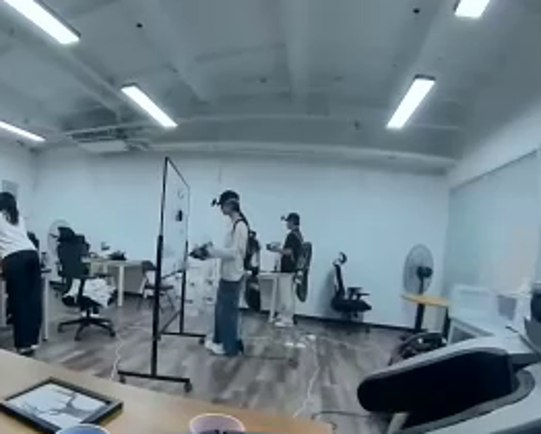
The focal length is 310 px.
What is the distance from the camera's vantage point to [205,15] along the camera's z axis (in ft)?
11.451

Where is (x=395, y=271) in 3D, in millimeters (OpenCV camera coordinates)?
(2065, 839, 5022)

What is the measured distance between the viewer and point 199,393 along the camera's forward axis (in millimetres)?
2068

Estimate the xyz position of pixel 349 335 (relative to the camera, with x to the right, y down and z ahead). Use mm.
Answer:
(1223, 1716, 4409)

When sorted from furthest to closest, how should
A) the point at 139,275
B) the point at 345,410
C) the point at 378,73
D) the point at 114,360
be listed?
the point at 139,275, the point at 378,73, the point at 114,360, the point at 345,410

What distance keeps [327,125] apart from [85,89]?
150.73 inches

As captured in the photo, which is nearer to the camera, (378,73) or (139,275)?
(378,73)

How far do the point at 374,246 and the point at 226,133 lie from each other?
3142 mm

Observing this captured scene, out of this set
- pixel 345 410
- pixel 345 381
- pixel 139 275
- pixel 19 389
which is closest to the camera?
pixel 19 389

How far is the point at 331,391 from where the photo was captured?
7.914 ft

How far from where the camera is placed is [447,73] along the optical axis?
401.3 centimetres

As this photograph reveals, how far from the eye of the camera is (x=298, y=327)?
15.014 ft

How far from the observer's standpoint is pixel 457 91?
4338 millimetres

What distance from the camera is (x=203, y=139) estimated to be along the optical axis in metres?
5.453

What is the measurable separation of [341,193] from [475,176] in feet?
6.831

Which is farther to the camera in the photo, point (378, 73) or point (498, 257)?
point (378, 73)

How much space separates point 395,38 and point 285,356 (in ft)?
13.071

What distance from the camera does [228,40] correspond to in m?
3.948

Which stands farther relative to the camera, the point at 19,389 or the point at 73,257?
the point at 73,257

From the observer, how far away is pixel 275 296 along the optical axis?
4.710 meters

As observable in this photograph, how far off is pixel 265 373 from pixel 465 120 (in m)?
4.779

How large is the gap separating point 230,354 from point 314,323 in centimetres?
224.3

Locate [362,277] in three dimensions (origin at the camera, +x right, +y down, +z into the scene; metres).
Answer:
(1.516, 0.955, 5.034)
